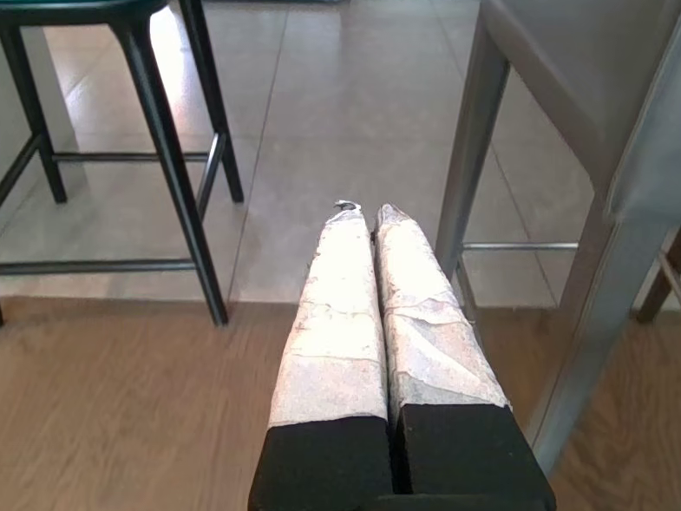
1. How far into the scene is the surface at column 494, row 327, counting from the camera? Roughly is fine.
around 102cm
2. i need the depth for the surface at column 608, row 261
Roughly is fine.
around 40cm
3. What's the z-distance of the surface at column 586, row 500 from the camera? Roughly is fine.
around 79cm
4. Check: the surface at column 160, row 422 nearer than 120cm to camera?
yes
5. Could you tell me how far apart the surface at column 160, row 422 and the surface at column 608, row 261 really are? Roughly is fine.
around 69cm
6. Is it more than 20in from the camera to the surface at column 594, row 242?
no
